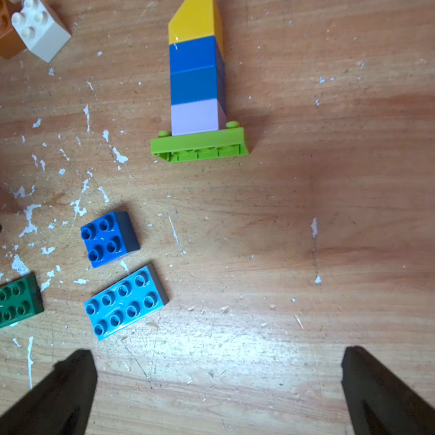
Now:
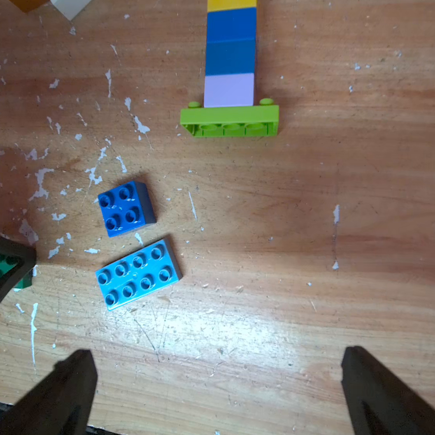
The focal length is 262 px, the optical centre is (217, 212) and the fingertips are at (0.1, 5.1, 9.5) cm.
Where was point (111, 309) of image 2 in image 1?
[102, 338]
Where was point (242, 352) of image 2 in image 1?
[233, 374]
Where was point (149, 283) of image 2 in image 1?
[135, 310]
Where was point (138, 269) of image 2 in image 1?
[124, 297]
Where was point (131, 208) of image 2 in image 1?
[112, 239]
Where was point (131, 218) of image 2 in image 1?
[112, 248]
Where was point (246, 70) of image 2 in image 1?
[210, 96]
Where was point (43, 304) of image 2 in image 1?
[38, 337]
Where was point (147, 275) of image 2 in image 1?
[133, 302]
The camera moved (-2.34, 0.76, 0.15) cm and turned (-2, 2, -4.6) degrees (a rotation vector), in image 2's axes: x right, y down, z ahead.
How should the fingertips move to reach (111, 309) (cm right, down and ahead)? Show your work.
Same point in image 1: (102, 338)
Lens distortion: small
Without the rotation = (102, 338) rotated by (2, -2, 4.6) degrees = (83, 319)
Disparity in x = 83 - 111 = -28 px
Pixels from centre = 83 - 217 = -134 px
Depth = (focal length * move right - pixels from centre * move ahead) / disparity = (262 * (-2.34) - (-134) * 0.15) / (-28) = (-613.08 - (-20.1)) / (-28) = -592.98 / (-28) = 21.2 cm
Right of the camera ~ -8.6 cm
Down from the camera ~ 7.3 cm
From the fingertips = (right, down, depth) - fingertips = (-8.6, 7.3, 21.2) - (0.1, 5.1, 9.5) = (-8.7, 2.2, 11.7) cm
Would the fingertips close on that exact spot? no
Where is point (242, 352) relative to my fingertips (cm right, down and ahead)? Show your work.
Same point in image 1: (233, 374)
Lens distortion: small
Without the rotation = (233, 374) rotated by (2, -2, 4.6) degrees = (211, 362)
Disparity in x = 211 - 242 = -31 px
Pixels from centre = 211 - 217 = -6 px
Depth = (focal length * move right - pixels from centre * move ahead) / disparity = (262 * (-2.34) - (-6) * 0.15) / (-31) = (-613.08 - (-0.9)) / (-31) = -612.18 / (-31) = 19.7 cm
Right of the camera ~ 1.9 cm
Down from the camera ~ 9.8 cm
From the fingertips = (right, down, depth) - fingertips = (1.9, 9.8, 19.7) - (0.1, 5.1, 9.5) = (1.8, 4.7, 10.2) cm
Would the fingertips close on that exact spot? no
